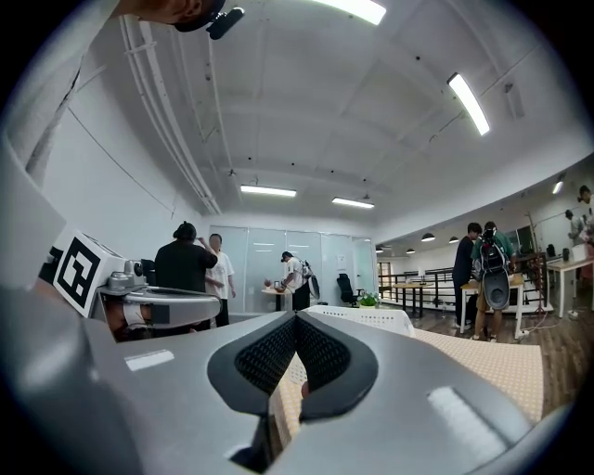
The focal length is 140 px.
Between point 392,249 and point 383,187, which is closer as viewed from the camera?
point 383,187

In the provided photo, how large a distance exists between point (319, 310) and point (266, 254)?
3169mm

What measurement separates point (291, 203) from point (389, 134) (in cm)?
295.7

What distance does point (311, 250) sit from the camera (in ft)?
12.759

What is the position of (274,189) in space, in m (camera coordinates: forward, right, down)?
(2.712, -0.461, -1.012)

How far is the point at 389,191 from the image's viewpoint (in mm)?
3765

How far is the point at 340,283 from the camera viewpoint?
12.112ft

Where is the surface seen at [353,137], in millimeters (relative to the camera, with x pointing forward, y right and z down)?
(2299, 1104, -2018)

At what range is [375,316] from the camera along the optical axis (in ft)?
1.419

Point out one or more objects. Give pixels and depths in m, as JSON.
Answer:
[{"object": "basket", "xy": [368, 319], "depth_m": 0.444}]

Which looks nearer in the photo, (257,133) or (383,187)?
(257,133)

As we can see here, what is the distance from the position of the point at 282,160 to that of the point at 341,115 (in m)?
1.545

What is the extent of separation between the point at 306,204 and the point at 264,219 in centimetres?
133.2

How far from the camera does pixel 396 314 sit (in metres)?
0.382

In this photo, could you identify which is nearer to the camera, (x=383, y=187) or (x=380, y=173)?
(x=380, y=173)

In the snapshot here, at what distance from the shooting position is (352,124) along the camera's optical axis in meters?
2.028

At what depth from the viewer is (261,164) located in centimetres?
296.9

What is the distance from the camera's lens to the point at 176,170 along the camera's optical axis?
203.3cm
